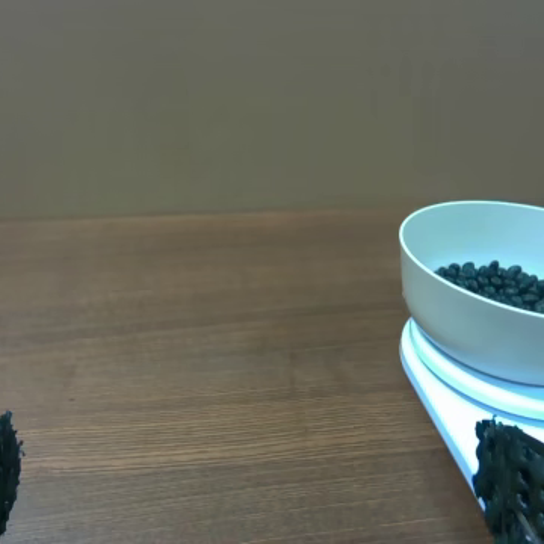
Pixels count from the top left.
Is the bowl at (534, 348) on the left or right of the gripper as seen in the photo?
right
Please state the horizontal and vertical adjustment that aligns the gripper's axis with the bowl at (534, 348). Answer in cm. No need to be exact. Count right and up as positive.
[15, -8]
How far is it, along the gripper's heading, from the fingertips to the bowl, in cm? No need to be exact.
15
